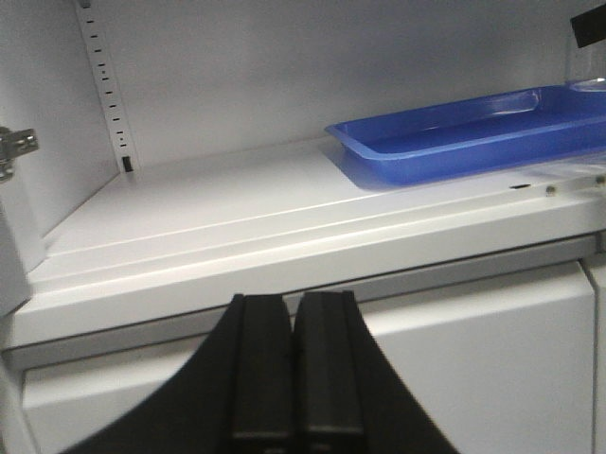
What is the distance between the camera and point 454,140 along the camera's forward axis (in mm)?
550

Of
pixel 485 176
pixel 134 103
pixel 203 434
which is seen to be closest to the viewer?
pixel 203 434

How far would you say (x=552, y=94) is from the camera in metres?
0.622

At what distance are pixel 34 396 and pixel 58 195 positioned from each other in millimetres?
234

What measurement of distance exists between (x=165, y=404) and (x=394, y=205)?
0.320m

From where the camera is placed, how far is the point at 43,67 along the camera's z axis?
1.652ft

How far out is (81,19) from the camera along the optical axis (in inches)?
25.60

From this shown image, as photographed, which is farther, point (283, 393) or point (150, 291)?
point (150, 291)

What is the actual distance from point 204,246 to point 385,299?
14.2cm

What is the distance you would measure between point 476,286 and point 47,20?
0.530 meters

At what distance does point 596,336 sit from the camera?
360mm

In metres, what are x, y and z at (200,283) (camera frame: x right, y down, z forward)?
(-0.062, 0.053, 0.319)

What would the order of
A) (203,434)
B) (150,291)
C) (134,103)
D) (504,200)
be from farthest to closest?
1. (134,103)
2. (504,200)
3. (150,291)
4. (203,434)

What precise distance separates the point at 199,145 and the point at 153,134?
0.069 m

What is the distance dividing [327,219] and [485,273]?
123 millimetres

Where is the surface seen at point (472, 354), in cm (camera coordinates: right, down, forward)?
(13.5, 11.2, 35.3)

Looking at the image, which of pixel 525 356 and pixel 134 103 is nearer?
pixel 525 356

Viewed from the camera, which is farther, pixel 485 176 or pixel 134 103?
pixel 134 103

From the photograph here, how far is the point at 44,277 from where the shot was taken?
339 mm

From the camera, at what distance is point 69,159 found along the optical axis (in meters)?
0.543

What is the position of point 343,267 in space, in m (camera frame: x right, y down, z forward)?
(0.036, 0.043, 0.324)

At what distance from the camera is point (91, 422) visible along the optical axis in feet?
1.094

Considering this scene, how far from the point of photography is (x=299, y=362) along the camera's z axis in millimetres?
87
